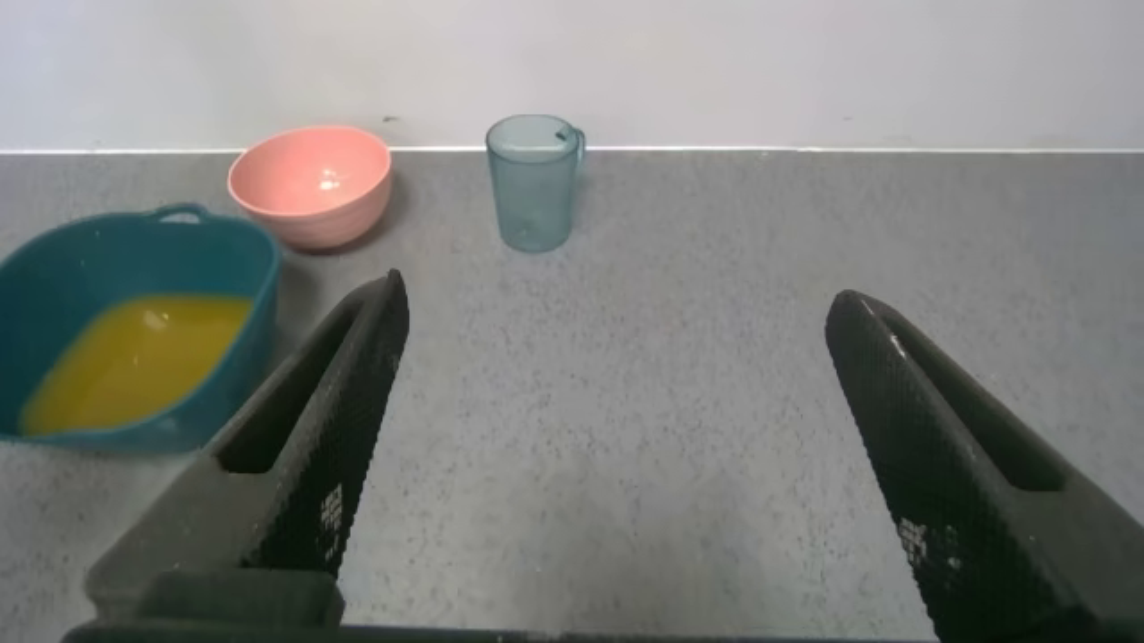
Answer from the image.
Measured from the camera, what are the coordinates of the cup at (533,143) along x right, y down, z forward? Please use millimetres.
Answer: (-33, -178, 559)
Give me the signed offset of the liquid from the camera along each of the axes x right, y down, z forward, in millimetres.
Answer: (-352, 15, 488)
